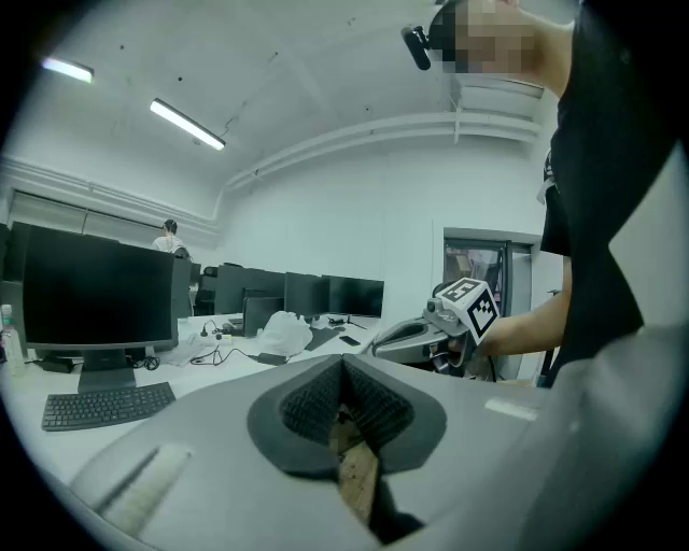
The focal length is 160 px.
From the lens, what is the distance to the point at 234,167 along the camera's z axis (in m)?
2.506

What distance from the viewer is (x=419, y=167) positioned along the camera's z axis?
157.2cm

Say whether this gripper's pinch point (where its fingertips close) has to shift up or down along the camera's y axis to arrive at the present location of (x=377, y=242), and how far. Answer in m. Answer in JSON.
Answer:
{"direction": "up", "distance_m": 0.394}

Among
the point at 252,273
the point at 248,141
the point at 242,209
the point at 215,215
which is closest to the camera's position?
the point at 252,273

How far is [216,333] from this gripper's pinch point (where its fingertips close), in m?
1.114

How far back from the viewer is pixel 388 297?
155.7cm

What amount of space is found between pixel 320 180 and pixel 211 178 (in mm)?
2407

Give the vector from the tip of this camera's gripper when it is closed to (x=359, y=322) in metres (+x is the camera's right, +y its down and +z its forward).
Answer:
(0.134, 0.428, 1.485)

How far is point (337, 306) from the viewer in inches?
60.29

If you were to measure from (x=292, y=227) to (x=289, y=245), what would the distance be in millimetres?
277

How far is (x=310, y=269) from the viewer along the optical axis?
200.1 cm

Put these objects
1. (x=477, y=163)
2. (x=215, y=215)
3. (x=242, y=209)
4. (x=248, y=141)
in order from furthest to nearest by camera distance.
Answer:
(x=242, y=209), (x=215, y=215), (x=248, y=141), (x=477, y=163)

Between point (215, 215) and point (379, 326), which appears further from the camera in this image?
point (215, 215)

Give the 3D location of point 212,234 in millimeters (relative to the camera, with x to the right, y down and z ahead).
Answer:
(-2952, -911, 2979)

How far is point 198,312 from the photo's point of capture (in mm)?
2038

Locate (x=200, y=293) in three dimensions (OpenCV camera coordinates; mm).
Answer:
(-2478, 319, 2243)

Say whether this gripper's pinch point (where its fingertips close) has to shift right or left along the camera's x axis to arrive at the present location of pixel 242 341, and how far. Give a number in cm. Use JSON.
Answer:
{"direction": "left", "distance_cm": 60.4}

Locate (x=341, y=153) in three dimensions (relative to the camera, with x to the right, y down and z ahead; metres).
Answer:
(-0.047, -1.796, 2.067)

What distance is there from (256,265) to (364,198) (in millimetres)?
1969

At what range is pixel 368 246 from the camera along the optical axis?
1713 millimetres

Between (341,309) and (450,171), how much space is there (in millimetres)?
1890

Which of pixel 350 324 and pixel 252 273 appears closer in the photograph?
pixel 252 273

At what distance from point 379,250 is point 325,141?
1548 mm

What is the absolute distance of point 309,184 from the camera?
2.230 m

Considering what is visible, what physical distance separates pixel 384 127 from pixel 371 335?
7.112 ft

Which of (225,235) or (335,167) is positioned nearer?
(335,167)

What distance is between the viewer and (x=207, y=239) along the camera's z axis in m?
2.890
